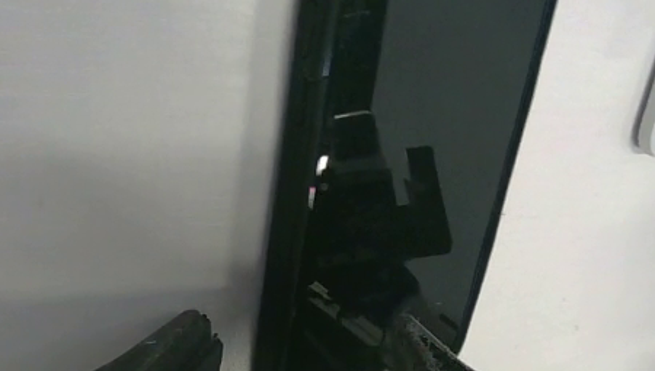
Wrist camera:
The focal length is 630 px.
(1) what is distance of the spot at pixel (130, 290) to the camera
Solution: Around 13.5 centimetres.
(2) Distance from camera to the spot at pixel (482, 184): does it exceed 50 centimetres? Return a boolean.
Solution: False
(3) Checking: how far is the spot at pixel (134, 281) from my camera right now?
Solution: Roughly 13.5 centimetres from the viewpoint.
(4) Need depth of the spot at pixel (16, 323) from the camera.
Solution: About 12.2 centimetres.
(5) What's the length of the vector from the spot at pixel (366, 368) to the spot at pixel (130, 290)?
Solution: About 7.5 centimetres apart.
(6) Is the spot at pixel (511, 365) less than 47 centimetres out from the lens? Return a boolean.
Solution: True
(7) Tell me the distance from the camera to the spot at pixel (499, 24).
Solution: The spot at pixel (499, 24) sits about 16.7 centimetres away.
